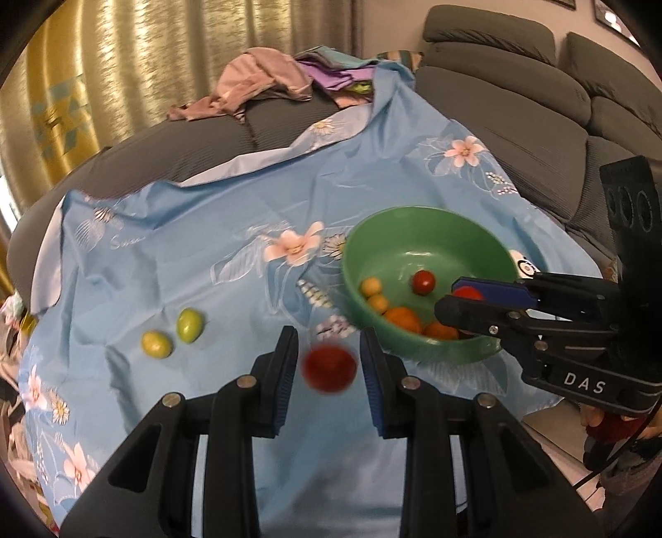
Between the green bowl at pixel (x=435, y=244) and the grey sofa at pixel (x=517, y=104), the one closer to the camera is the green bowl.
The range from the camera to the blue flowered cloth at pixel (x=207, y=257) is 14.7 inches.
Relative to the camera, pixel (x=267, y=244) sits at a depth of 13.8 inches.
